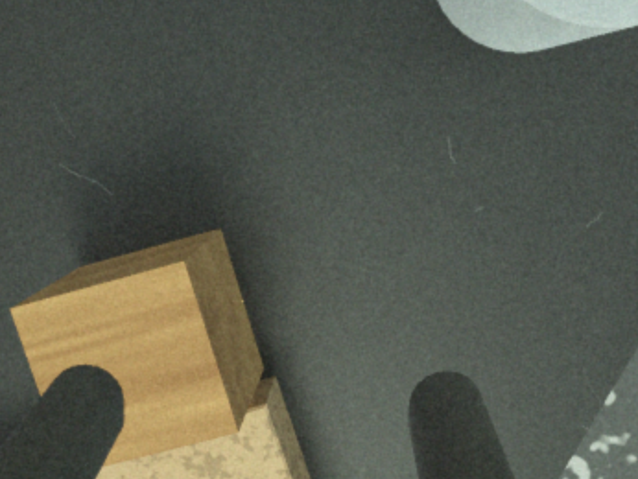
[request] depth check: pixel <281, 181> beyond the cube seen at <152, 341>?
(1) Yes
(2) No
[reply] 1
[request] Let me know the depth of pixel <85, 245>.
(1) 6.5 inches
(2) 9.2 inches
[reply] 2
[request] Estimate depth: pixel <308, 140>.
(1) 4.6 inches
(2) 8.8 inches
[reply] 2
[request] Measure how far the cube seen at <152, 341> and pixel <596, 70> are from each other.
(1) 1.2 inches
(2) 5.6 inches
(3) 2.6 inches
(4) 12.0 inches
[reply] 2
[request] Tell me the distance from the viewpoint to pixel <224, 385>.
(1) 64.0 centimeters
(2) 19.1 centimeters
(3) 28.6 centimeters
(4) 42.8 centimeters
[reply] 2
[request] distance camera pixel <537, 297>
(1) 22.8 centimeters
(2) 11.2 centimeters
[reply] 1
